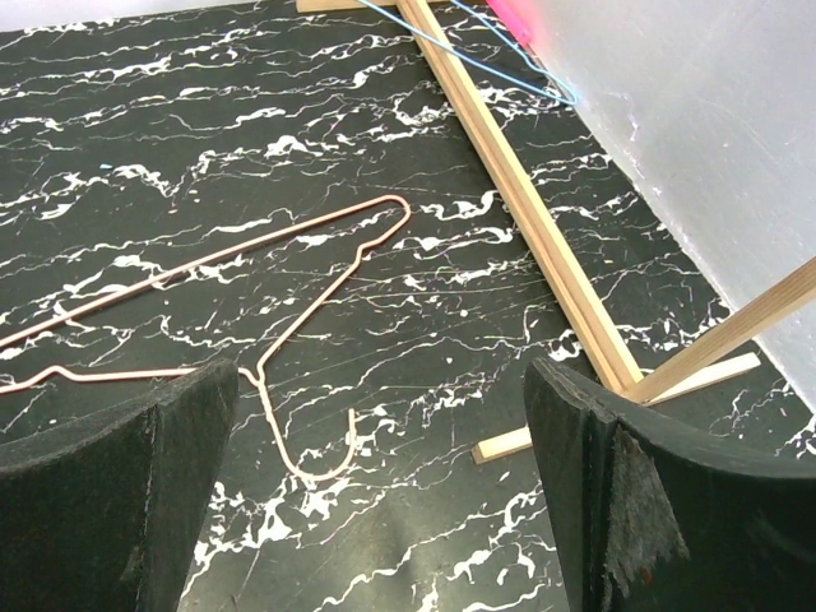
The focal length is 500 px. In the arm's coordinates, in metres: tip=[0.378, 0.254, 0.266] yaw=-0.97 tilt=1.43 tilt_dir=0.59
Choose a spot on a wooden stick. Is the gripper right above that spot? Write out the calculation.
Wooden stick: pixel (794, 290)
Spot straight below the gripper: (353, 512)
Offset right in the image ≈ 0.206 m
Offset up in the image ≈ 0.069 m
Image right, in the arm's axes = (cos(yaw), sin(yaw)) = (cos(-0.97), sin(-0.97)) = (0.565, -0.825)
Image up, in the arm's axes = (-sin(yaw), cos(yaw)) = (0.825, 0.565)
Move = offset right × image right + offset up × image up = 0.206 × (0.565, -0.825) + 0.069 × (0.825, 0.565) = (0.173, -0.131) m
Target = tip + move = (0.378, 0.254) + (0.173, -0.131) = (0.551, 0.123) m
Length of the move = √(0.173² + (-0.131)²) = 0.217 m
Lined up (within 0.02 m)? 0.217 ≥ 0.02, so no
